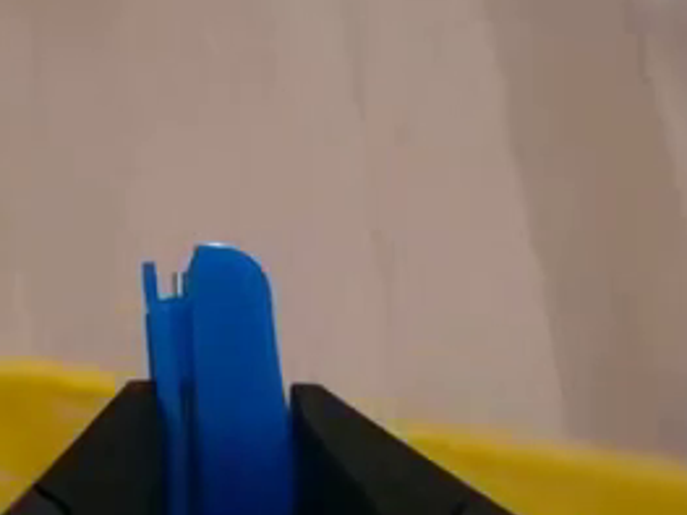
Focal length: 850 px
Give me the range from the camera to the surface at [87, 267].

Roughly 0.222 m from the viewpoint.

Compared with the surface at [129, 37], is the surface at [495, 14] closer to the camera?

No

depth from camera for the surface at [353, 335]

It's about 0.238 m away.

